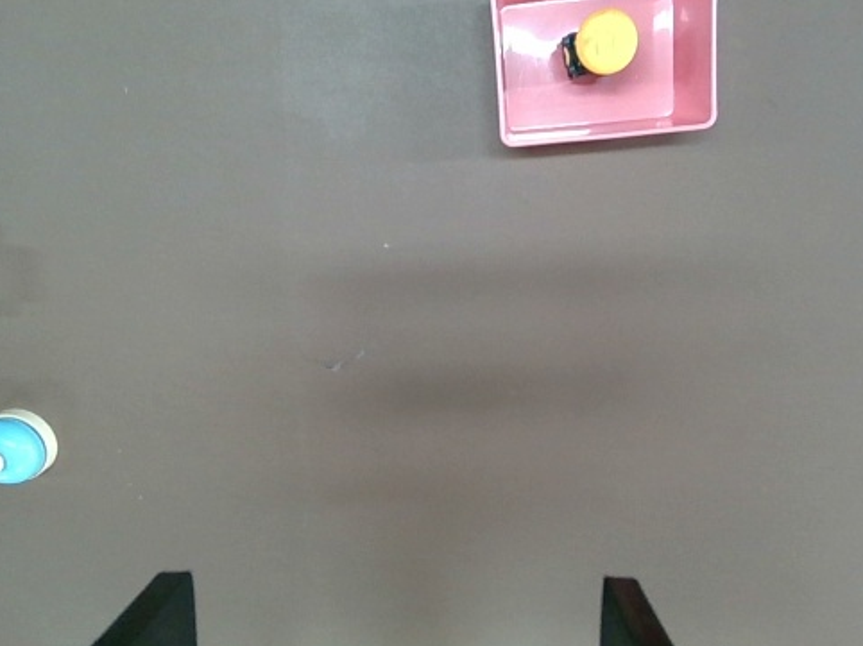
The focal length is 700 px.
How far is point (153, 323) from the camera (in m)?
0.576
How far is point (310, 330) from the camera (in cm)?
57.5
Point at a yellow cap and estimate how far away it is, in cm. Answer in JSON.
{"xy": [607, 36], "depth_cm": 43.4}
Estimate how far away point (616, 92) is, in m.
0.520
